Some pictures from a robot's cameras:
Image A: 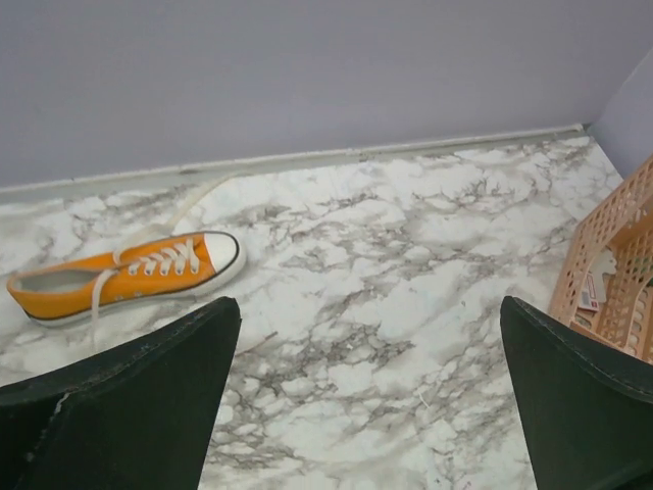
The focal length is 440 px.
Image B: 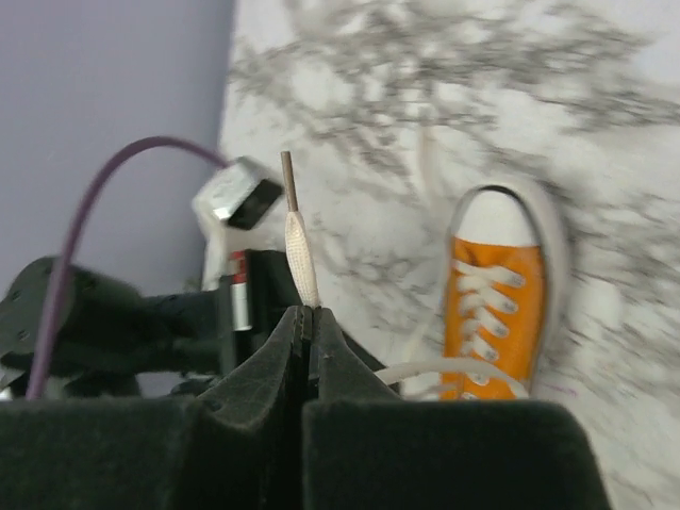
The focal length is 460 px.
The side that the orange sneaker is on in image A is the left.
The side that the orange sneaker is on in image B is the right.
